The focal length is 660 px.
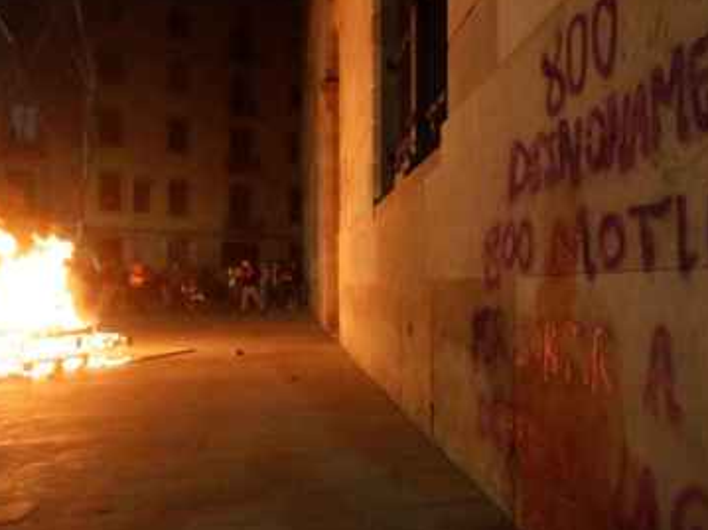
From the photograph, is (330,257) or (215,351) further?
(330,257)

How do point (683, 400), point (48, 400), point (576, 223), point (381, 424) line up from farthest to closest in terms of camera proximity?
point (48, 400), point (381, 424), point (576, 223), point (683, 400)

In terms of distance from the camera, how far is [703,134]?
1881mm

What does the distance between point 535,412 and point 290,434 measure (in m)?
2.85

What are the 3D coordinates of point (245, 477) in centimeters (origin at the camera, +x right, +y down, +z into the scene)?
(-70, 139, 433)

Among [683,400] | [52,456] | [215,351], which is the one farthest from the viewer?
[215,351]

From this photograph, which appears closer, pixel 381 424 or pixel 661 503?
pixel 661 503

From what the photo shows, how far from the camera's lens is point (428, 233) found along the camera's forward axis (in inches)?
207

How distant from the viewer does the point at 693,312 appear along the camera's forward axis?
6.23 feet

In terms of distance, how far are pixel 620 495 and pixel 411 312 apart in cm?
378

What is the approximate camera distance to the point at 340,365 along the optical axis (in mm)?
9855

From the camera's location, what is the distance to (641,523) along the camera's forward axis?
85.5 inches

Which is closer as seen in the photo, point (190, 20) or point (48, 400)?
point (48, 400)

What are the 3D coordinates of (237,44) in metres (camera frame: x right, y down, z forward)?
(-6.63, -12.76, 39.87)

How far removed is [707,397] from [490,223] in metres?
2.06

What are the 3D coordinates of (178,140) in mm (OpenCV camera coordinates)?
(-9761, -6937, 38756)

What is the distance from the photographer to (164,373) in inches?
360

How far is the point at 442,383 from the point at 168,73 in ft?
121

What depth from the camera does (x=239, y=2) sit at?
3975cm

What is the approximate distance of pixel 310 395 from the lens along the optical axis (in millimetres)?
7366

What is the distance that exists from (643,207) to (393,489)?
257 cm

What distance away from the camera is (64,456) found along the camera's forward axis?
16.2 ft

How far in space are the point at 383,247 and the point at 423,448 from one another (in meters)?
2.94
